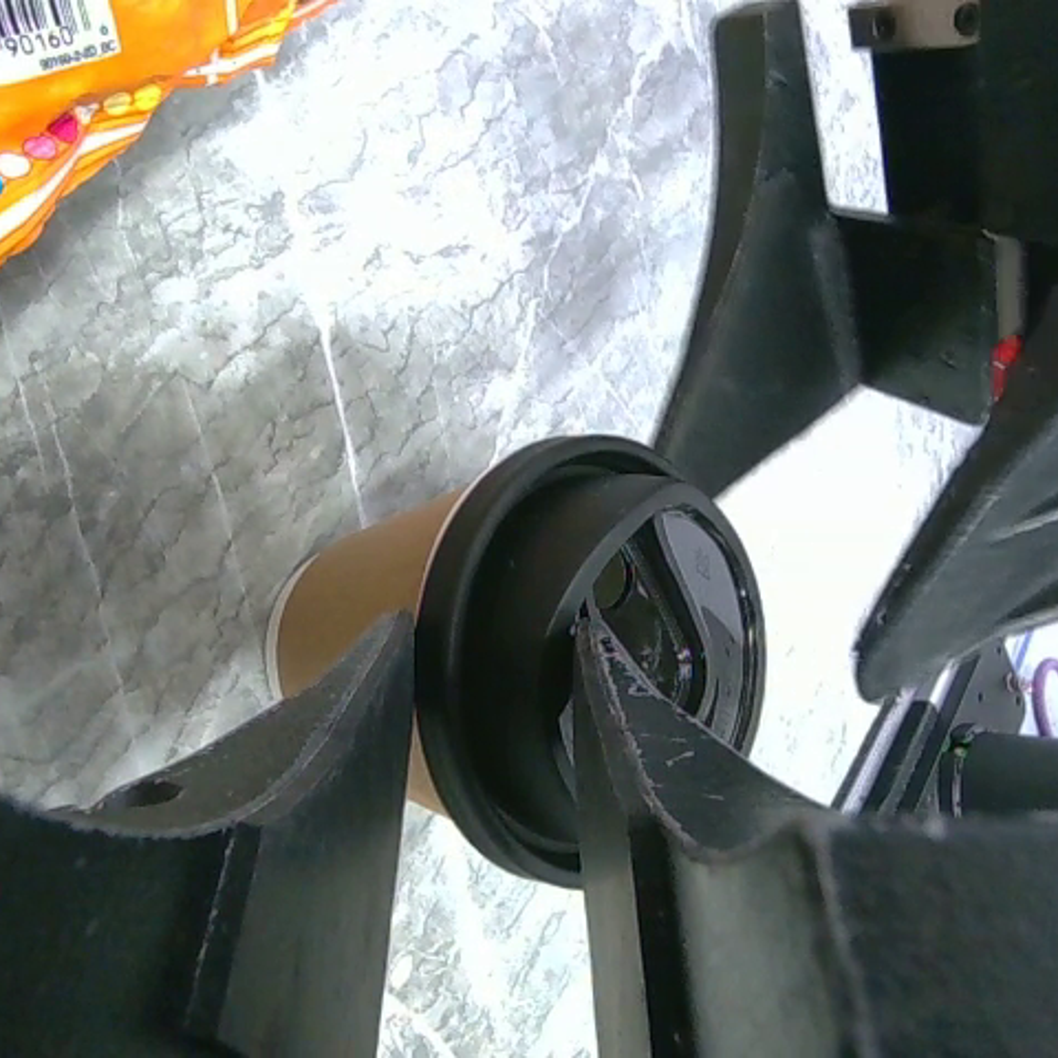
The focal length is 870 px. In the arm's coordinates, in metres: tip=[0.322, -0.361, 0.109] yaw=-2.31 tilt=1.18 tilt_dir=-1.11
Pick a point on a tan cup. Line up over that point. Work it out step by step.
Tan cup: pixel (366, 574)
Spot straight below the gripper: (494, 637)
Gap right in the image ≈ -0.002 m
Gap up in the image ≈ 0.014 m
Image right, in the arm's axes = (cos(yaw), sin(yaw)) = (cos(-2.31), sin(-2.31)) = (-0.674, -0.739)
Image up, in the arm's axes = (-sin(yaw), cos(yaw)) = (0.739, -0.674)
Move = gap right × image right + gap up × image up = -0.002 × (-0.674, -0.739) + 0.014 × (0.739, -0.674) = (0.012, -0.008) m
Target = tip + move = (0.322, -0.361) + (0.012, -0.008) = (0.334, -0.369) m
Distance to move = √(0.012² + (-0.008)²) = 0.014 m
Lined up already (within 0.02 m)? 0.014 < 0.02, so yes
